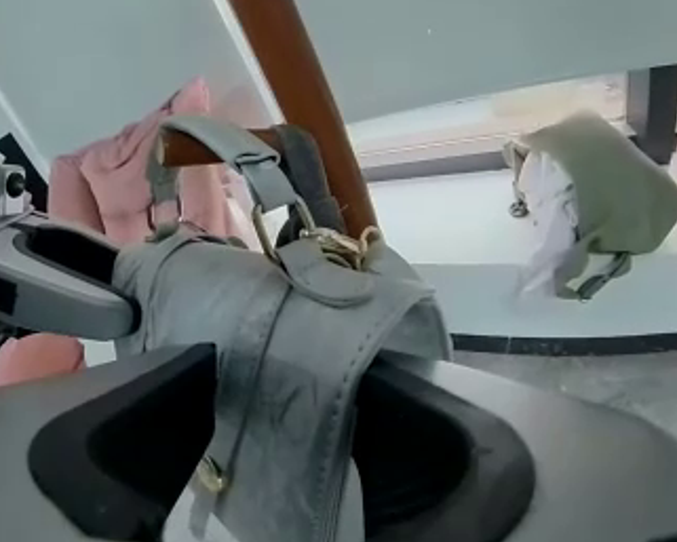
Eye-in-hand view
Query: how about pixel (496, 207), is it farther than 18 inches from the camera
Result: Yes.
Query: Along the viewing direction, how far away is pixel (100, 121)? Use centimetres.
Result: Approx. 90.6 centimetres.
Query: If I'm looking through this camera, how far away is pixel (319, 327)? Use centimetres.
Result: Approx. 9.5 centimetres.
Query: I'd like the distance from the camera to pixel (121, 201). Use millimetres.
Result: Approx. 736 millimetres.
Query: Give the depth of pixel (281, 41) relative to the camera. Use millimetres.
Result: Approx. 133 millimetres.
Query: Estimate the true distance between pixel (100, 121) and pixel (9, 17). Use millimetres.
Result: Approx. 671 millimetres.
